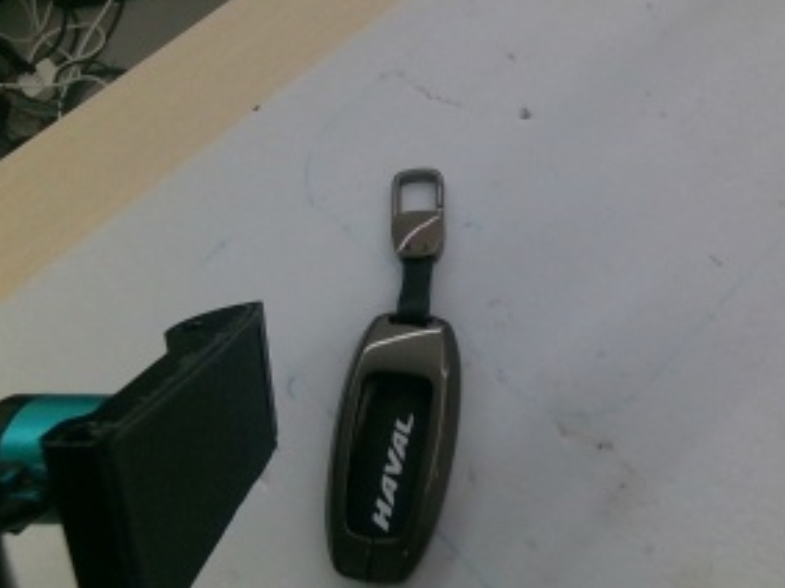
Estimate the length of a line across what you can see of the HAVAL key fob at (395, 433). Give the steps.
Physical span: about 14.1 cm
Endpoints: (366, 580), (443, 197)
Apparent span = sqrt((443 - 366)^2 + (580 - 197)^2) = 391 px
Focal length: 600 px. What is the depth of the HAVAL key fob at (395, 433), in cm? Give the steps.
Depth = focal length * physical span / apparent span = 600 * 14.1 / 391 = 21.6 cm
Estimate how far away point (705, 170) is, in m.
0.244
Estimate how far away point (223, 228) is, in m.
0.249
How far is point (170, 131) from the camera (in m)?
0.291
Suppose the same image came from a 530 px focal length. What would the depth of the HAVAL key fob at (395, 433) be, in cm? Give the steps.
Depth = focal length * physical span / apparent span = 530 * 14.1 / 391 = 19.1 cm
